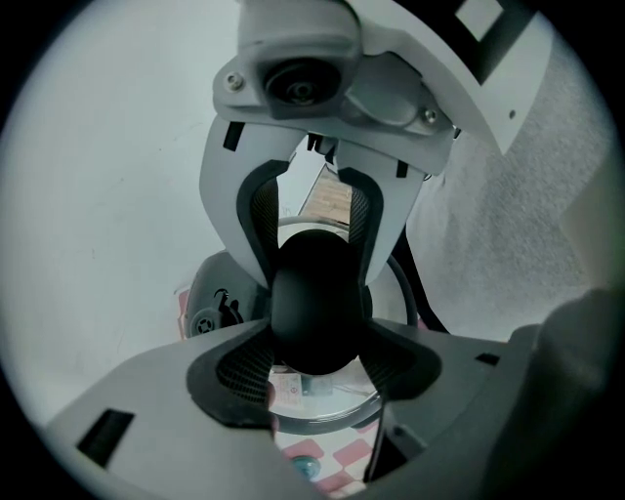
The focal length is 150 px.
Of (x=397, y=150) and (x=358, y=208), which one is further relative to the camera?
(x=358, y=208)

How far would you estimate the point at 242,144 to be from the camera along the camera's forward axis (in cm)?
5.9

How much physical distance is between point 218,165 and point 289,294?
83 mm

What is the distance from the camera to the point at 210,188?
0.07m

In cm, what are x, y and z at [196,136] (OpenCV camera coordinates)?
(-29.2, -27.9, 25.7)

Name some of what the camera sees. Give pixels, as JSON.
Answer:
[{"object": "lid", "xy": [323, 398]}]

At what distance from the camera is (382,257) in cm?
10.5

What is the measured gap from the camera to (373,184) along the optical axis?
7.6cm

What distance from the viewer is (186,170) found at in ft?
0.89

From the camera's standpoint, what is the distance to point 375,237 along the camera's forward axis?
0.10m

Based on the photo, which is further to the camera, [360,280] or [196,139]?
[196,139]

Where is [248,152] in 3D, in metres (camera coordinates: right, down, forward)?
(-0.032, -0.046, 0.062)

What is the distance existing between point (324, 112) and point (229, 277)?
0.13 m

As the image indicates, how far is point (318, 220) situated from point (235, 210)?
0.379 feet

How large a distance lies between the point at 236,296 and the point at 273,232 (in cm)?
5.8

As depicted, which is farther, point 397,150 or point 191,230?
point 191,230

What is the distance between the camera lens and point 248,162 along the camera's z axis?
64 mm

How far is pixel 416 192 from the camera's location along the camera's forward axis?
0.253ft
